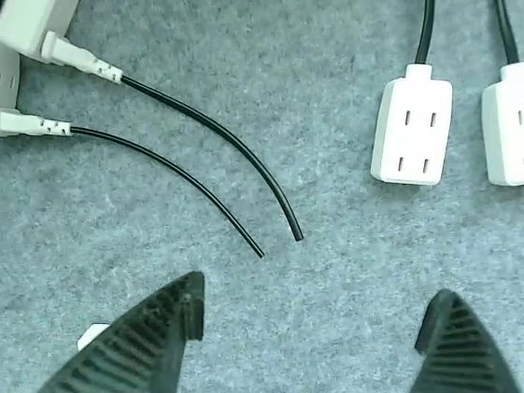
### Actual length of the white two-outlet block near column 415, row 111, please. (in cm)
close to 5.7 cm

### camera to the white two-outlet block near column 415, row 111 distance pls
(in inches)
Maybe 7.8 in.

